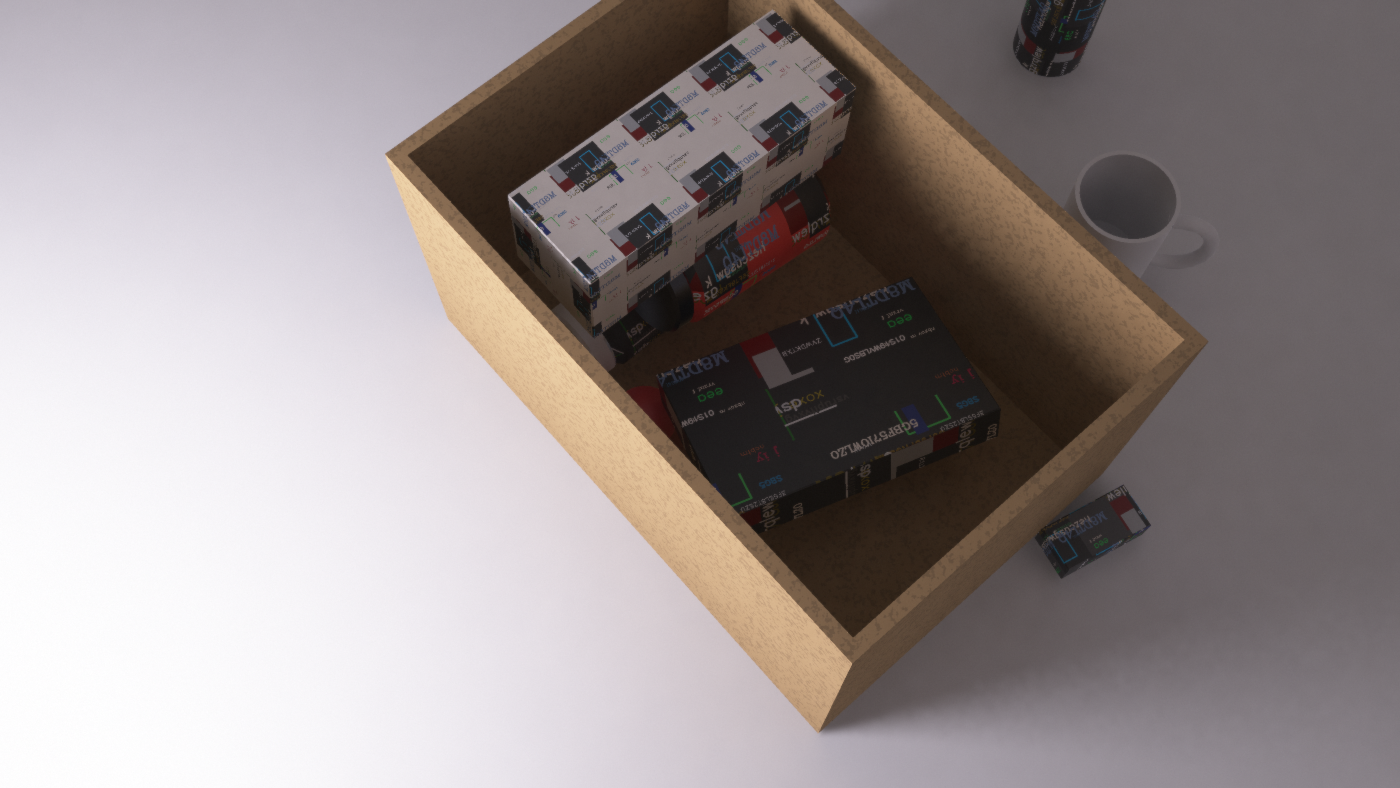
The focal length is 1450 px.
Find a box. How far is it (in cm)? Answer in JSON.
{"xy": [1092, 531], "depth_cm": 93.7}
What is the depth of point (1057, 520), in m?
0.940
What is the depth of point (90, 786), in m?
0.900
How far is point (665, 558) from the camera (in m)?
0.942
